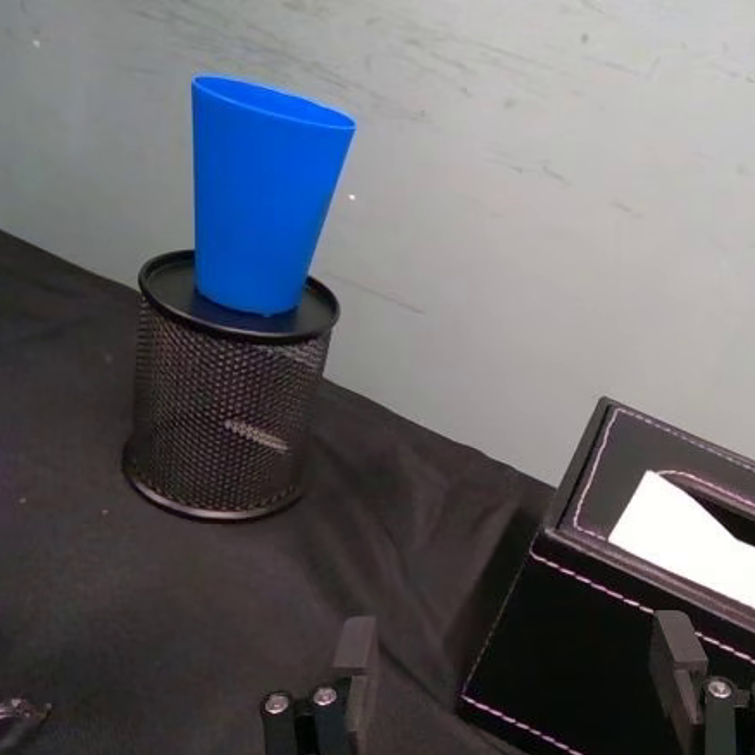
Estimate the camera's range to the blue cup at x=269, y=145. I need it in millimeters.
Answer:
243 millimeters
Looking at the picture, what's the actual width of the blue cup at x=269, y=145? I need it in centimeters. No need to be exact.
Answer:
5 centimeters
